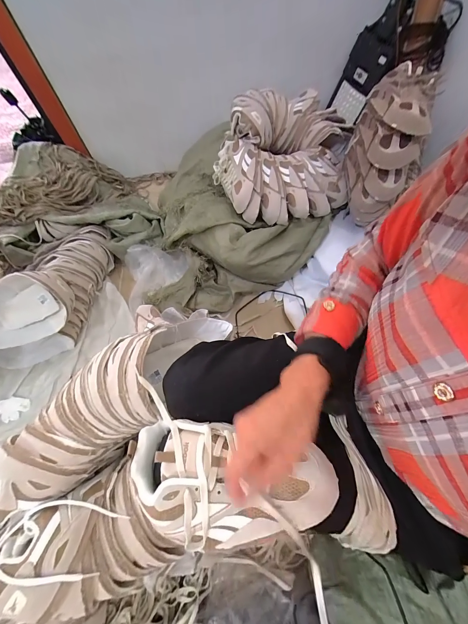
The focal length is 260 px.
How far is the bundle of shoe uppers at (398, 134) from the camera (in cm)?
71.4
